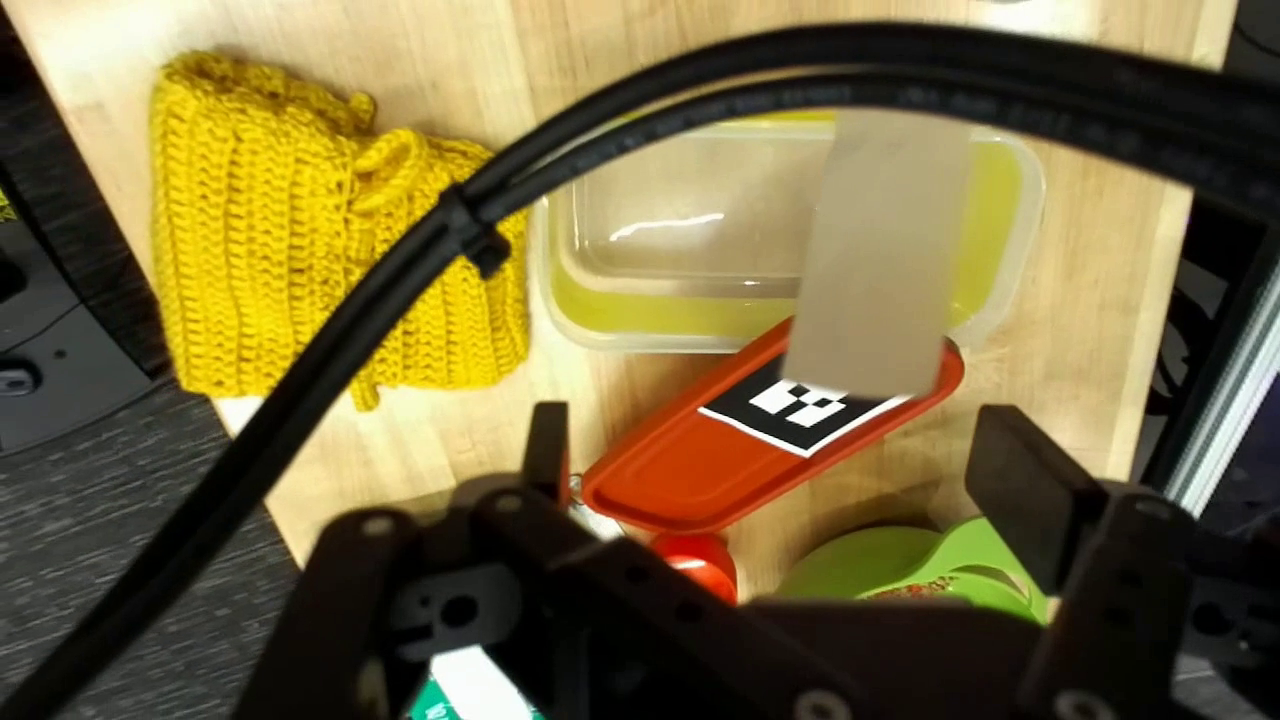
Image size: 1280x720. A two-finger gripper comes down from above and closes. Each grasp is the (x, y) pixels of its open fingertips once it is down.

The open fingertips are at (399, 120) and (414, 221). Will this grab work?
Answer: No

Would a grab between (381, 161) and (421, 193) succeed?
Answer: Yes

